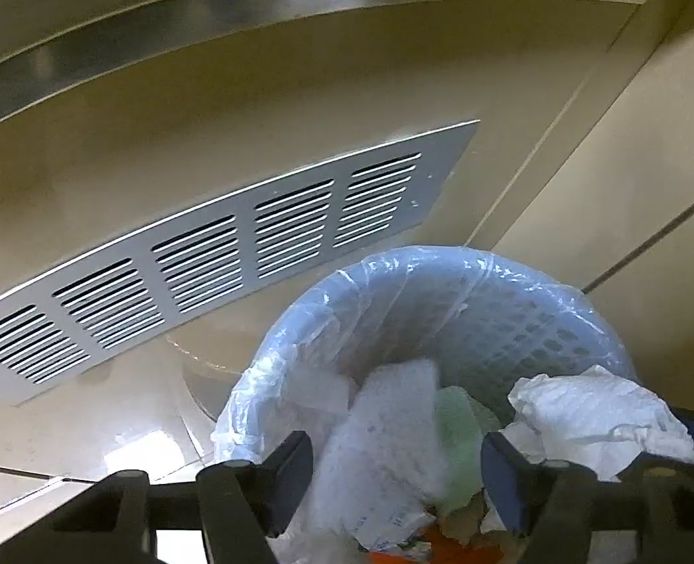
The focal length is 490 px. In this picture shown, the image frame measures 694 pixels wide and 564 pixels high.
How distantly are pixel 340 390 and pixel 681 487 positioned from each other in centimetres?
25.2

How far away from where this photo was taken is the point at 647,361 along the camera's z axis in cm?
25.9

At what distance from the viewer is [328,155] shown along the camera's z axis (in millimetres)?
161

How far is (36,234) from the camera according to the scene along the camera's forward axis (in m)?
0.118

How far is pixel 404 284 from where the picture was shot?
0.271 m

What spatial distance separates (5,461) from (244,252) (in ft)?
0.747

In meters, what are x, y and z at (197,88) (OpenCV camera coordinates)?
(-0.036, -0.046, 0.108)

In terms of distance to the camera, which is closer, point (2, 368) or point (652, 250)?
point (2, 368)

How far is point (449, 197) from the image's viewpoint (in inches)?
9.33

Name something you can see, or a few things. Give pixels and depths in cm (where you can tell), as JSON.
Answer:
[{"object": "clear plastic bag", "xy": [255, 381]}, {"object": "white textured sheet", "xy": [379, 452]}, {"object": "slatted metal vent", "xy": [201, 255], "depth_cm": 17.7}, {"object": "pale blue perforated trash basket", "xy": [516, 320], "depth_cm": 29.1}]

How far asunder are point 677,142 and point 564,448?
0.513ft

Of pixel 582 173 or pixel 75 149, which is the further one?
pixel 582 173

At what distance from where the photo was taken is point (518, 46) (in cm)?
14.6

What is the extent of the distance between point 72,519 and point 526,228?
31.5 centimetres

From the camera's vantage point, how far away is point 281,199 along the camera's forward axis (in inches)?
6.70

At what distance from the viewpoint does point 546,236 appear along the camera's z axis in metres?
0.307

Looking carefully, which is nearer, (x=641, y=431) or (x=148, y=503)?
(x=148, y=503)

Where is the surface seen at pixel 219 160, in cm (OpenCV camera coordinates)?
(-3.8, -3.6, 13.7)
